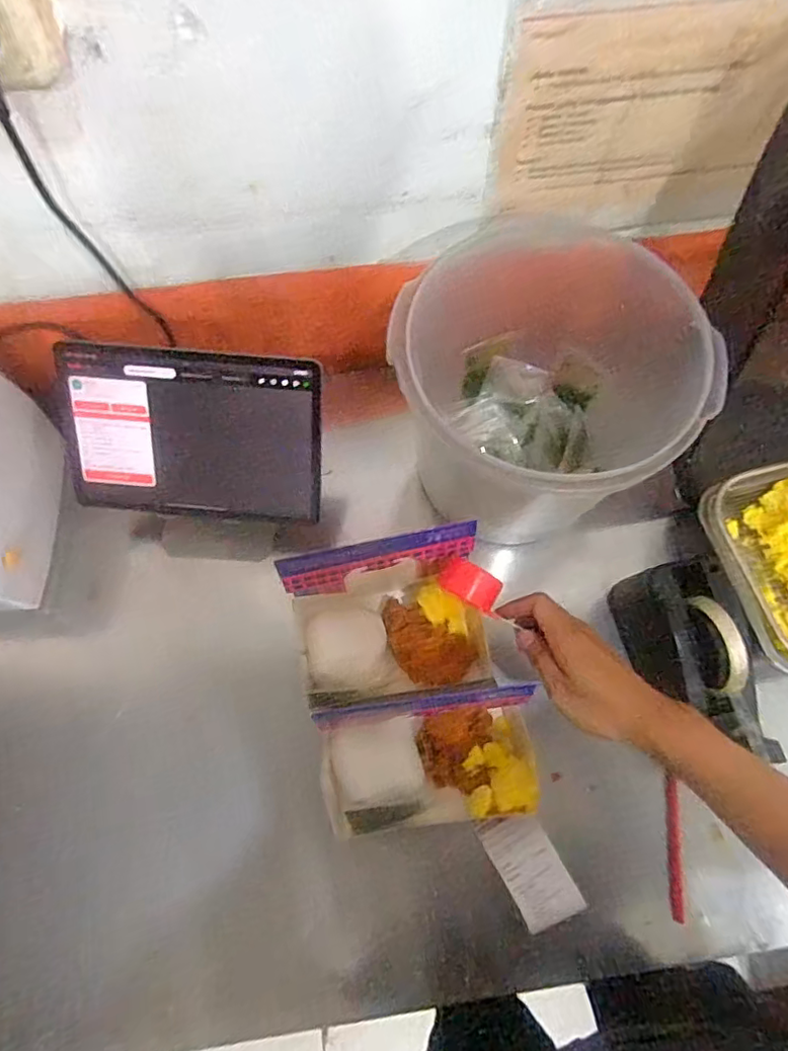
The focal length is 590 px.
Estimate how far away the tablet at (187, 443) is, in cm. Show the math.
Endpoints: (60, 420), (321, 441)
Real size ≈ 25.5 cm
Apparent size = sqrt((321 - 60)^2 + (441 - 420)^2) = 262 px
Distance from the camera = focal length * real size / apparent size = 590 * 25.5 / 262 = 57.4 cm
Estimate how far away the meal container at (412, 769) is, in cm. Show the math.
Endpoints: (320, 779), (534, 753)
Real size ≈ 20.9 cm
Apparent size = sqrt((534 - 320)^2 + (779 - 753)^2) = 216 px
Distance from the camera = focal length * real size / apparent size = 590 * 20.9 / 216 = 57.1 cm
